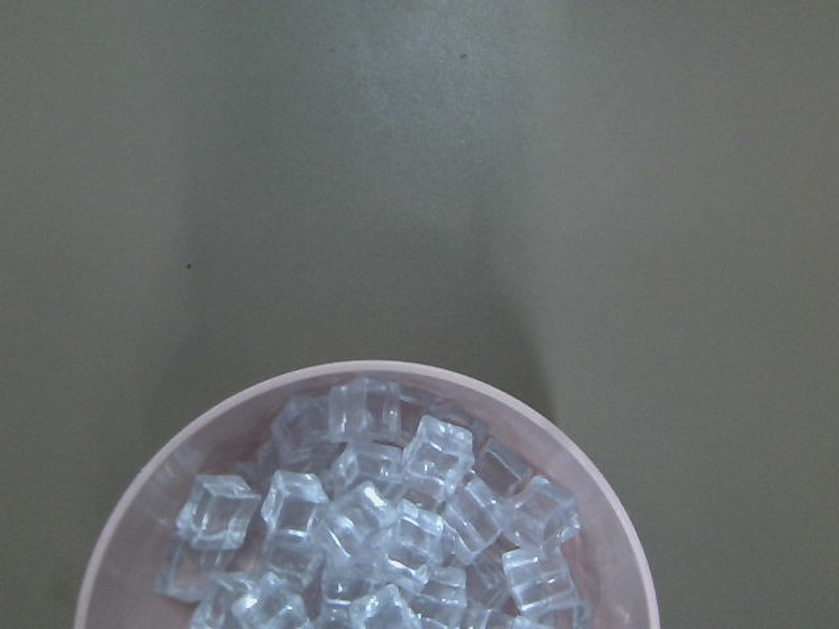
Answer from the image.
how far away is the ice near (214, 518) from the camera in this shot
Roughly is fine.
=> 25 centimeters
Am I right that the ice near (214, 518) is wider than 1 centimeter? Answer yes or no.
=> yes
